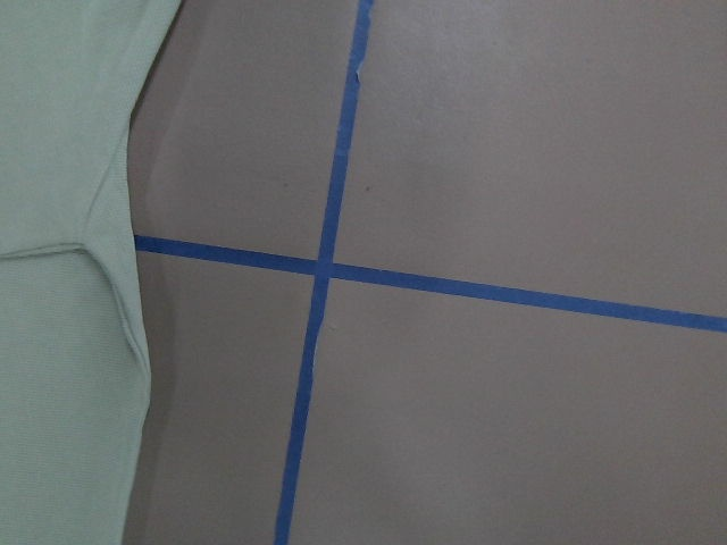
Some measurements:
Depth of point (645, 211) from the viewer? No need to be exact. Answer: 14 inches
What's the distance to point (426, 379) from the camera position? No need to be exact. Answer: 14 inches
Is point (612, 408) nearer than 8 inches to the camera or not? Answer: no
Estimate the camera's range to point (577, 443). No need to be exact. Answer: 14 inches
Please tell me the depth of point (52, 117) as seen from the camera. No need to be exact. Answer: 13 inches
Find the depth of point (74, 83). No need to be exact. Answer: 13 inches
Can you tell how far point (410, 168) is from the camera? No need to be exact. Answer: 14 inches
